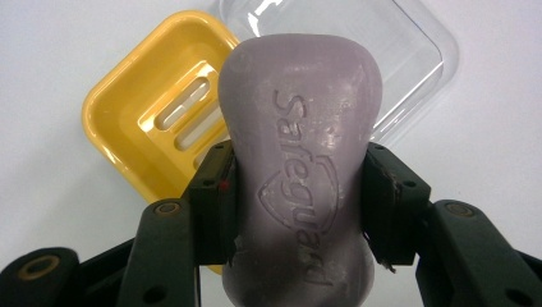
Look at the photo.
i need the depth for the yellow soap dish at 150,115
16.7 centimetres

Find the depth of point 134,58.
14.2 centimetres

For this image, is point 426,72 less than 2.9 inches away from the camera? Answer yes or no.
no

